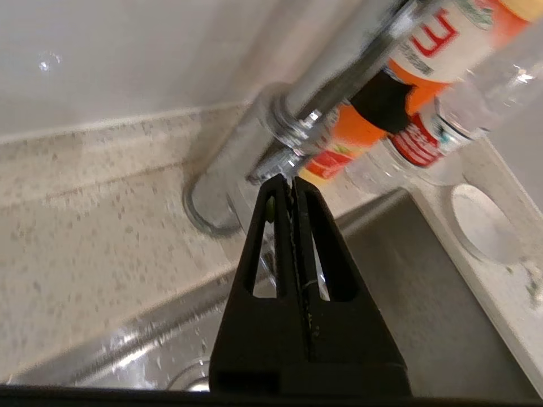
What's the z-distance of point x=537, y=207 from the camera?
roughly 453 mm
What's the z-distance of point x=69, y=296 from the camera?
roughly 200 mm
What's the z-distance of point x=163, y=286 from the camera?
roughly 232 mm
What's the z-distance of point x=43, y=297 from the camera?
roughly 194 mm
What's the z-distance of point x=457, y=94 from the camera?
roughly 272 mm
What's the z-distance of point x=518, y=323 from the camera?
roughly 408 mm
